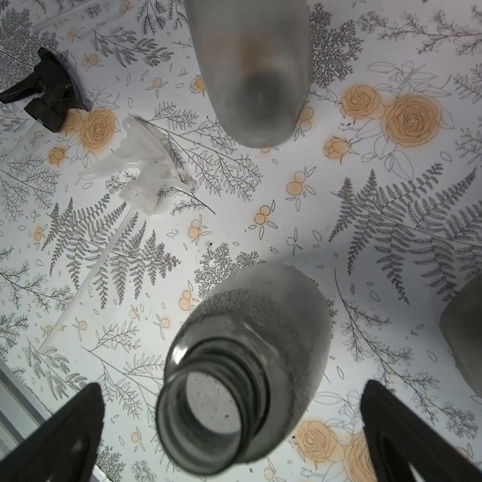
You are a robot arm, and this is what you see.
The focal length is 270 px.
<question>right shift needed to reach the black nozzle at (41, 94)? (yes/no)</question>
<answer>no</answer>
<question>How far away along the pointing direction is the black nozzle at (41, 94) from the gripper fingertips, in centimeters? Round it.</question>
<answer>about 27 cm</answer>
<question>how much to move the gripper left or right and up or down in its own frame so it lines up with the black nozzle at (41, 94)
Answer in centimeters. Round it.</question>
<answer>21 cm to the left, 9 cm up</answer>
